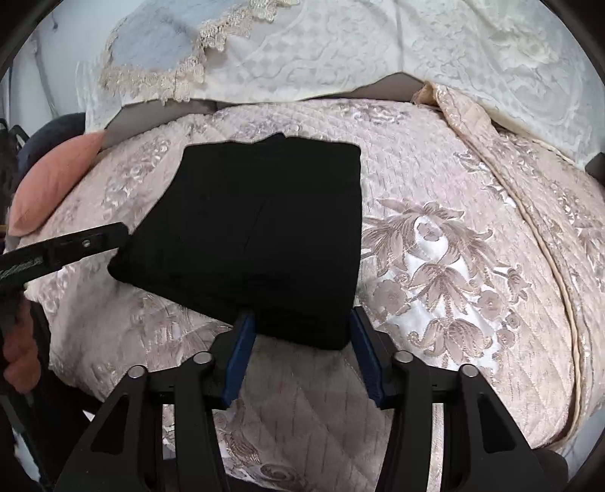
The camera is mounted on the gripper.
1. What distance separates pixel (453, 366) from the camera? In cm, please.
About 10.4cm.
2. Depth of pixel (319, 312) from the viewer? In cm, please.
Somewhere near 13.1cm.
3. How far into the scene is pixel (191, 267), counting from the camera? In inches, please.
Around 6.0in.
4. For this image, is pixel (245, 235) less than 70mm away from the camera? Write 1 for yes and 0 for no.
0
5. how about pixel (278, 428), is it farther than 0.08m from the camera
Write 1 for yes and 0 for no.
1
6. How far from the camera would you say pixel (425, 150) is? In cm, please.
Maybe 24.9cm.
